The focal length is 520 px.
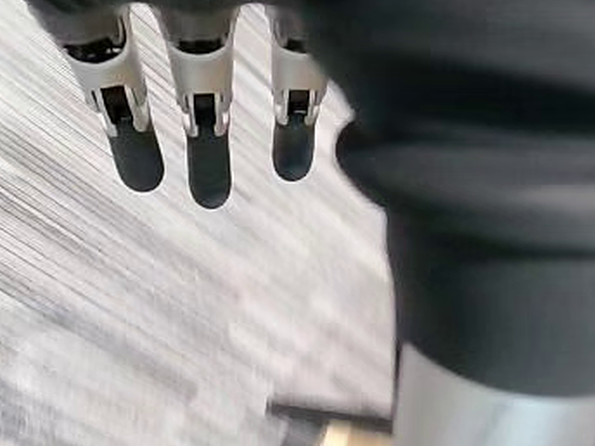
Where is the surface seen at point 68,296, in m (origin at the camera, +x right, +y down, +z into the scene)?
(-0.247, 0.077, 0.532)

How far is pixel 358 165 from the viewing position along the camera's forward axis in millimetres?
67

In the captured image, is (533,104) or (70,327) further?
(70,327)

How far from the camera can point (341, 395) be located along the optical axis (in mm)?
734

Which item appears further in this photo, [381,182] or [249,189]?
[249,189]

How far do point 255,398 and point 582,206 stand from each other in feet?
2.088

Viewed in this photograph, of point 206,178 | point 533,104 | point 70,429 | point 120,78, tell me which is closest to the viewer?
point 533,104

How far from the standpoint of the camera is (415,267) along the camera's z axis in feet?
0.223

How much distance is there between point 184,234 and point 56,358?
21.3 centimetres

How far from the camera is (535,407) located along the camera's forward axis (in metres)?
0.066

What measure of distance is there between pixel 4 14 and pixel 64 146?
0.153m

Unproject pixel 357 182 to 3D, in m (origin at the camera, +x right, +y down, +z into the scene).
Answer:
(0.007, -0.005, 0.070)

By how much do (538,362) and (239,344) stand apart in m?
0.610

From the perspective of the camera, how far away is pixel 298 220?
757 millimetres

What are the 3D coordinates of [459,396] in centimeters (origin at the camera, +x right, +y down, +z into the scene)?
(2.1, 2.3, 7.0)

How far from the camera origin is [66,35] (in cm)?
10.0

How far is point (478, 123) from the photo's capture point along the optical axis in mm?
58

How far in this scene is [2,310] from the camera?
1.601ft

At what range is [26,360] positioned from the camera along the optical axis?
0.491 metres

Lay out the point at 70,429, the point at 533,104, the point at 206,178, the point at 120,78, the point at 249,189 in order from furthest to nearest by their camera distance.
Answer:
the point at 249,189 > the point at 70,429 > the point at 206,178 > the point at 120,78 > the point at 533,104

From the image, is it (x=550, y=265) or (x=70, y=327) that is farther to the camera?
(x=70, y=327)

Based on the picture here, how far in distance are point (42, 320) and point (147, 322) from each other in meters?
0.119

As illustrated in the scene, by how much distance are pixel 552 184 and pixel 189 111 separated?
0.113 m
